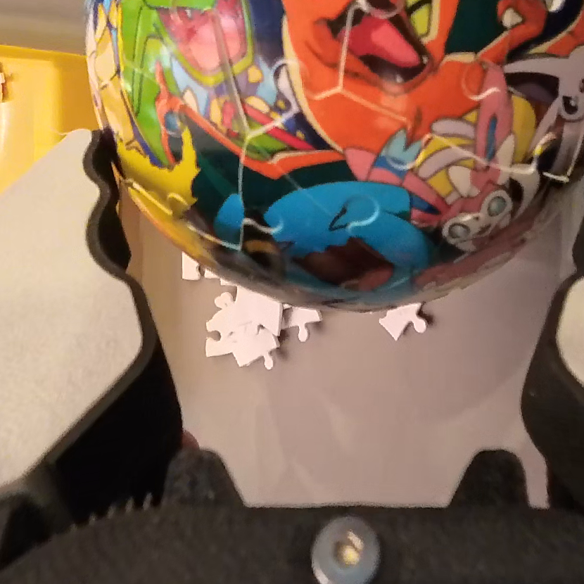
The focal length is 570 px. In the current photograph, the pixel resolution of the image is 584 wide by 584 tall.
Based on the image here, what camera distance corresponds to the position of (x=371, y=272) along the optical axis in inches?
4.10

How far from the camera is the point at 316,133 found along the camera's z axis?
86 millimetres

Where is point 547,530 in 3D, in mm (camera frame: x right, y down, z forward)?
(23, 20, 54)

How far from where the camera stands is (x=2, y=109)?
0.323 metres

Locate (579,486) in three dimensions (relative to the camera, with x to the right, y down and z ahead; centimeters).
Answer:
(3.6, 2.2, 7.3)

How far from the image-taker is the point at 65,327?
0.264 ft

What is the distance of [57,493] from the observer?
0.230ft

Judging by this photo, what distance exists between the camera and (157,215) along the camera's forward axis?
0.116 meters

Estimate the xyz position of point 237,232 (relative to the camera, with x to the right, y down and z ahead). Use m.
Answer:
(-0.009, -0.012, 0.103)

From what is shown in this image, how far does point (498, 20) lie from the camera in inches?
3.09

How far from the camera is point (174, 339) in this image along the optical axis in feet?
1.016

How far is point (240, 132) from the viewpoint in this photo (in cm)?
8.9
